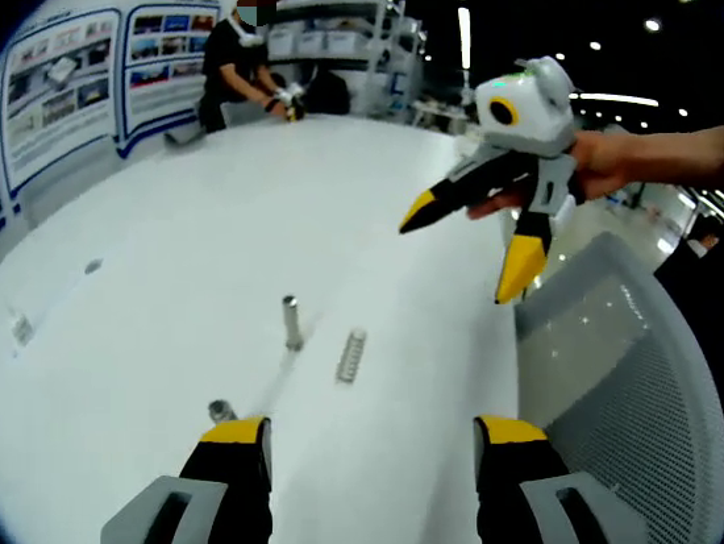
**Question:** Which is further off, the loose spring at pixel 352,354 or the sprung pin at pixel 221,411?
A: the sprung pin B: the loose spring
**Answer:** B

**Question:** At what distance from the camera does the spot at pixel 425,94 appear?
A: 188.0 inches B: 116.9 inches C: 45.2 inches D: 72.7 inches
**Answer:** A

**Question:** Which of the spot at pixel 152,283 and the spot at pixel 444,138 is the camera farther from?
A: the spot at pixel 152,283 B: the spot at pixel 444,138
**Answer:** B

